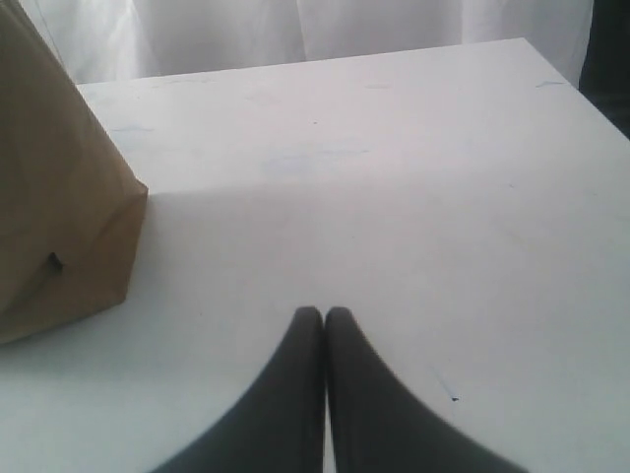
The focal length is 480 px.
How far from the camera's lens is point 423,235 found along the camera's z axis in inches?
14.83

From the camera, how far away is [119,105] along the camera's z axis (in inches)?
23.93

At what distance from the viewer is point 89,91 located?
0.65 meters

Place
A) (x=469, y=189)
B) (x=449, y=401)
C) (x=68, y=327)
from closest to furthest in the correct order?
(x=449, y=401) → (x=68, y=327) → (x=469, y=189)

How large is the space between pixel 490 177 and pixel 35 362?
0.37 metres

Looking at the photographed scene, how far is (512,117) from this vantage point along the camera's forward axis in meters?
0.51

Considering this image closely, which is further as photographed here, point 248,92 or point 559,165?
point 248,92

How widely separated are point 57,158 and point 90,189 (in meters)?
0.04

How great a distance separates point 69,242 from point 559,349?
310 millimetres

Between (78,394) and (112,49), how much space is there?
61.9 cm

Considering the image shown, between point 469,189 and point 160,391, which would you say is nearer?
point 160,391

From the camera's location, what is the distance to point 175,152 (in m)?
0.51

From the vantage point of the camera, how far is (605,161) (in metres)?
0.44

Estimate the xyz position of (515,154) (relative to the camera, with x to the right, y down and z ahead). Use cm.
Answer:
(18.8, -5.8, 45.6)

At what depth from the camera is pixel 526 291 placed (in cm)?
32.7

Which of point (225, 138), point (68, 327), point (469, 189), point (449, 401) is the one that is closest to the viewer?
point (449, 401)

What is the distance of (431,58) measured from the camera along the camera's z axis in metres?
0.66

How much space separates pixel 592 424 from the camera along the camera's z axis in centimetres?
25.4

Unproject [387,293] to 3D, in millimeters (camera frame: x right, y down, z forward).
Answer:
(50, 53, 333)

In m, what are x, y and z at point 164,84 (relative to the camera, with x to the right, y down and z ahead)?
(-0.199, -0.176, 0.653)

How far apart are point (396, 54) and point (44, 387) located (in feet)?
1.87

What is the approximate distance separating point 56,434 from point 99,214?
0.464 feet

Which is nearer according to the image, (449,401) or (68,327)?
(449,401)
